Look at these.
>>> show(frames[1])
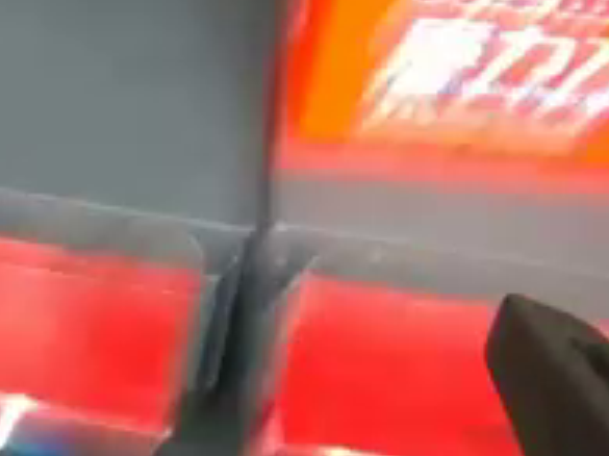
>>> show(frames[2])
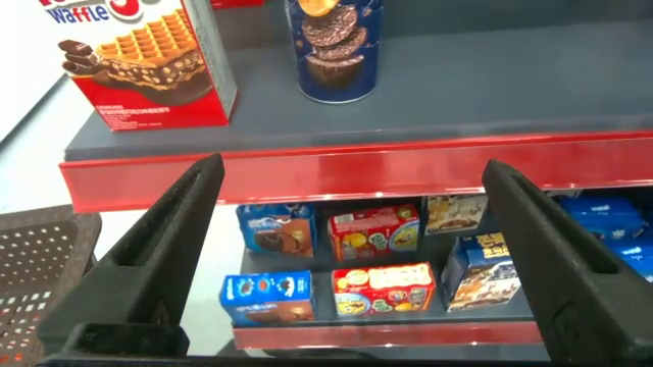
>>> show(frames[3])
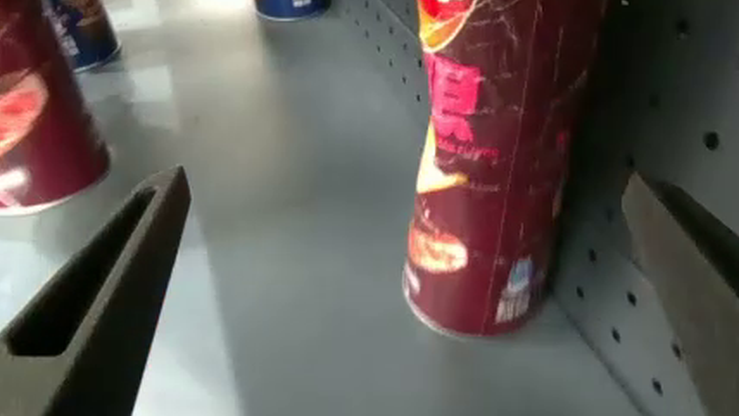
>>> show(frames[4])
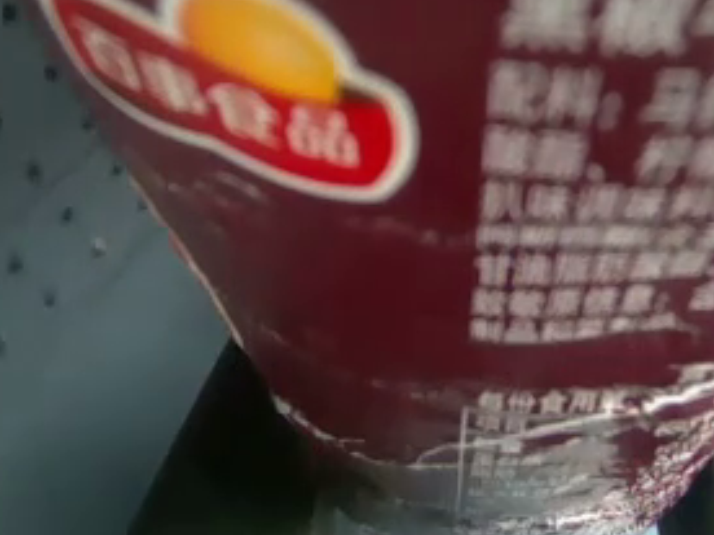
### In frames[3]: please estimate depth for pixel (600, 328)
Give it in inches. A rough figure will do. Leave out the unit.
10

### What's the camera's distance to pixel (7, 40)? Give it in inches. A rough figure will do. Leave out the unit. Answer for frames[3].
9

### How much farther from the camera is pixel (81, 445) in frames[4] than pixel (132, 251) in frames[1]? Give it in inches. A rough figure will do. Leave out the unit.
4

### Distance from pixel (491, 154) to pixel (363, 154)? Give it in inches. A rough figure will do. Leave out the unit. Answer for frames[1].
1

